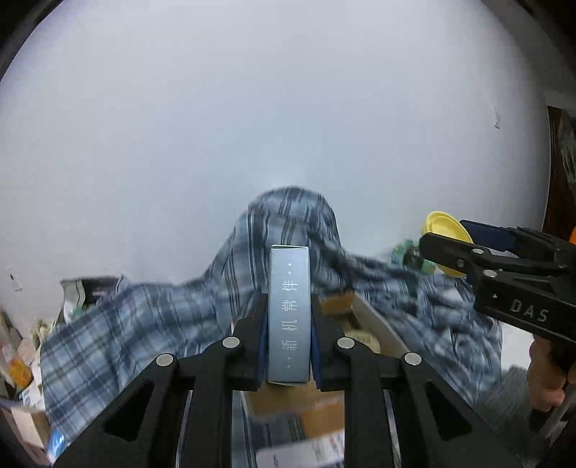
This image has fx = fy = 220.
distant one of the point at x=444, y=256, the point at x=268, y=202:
The point at x=268, y=202.
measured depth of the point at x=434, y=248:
12.3cm.
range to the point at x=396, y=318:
36.5cm.
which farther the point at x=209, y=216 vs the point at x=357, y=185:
The point at x=357, y=185.
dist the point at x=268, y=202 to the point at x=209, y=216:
15.6cm.
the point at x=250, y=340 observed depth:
8.0cm.
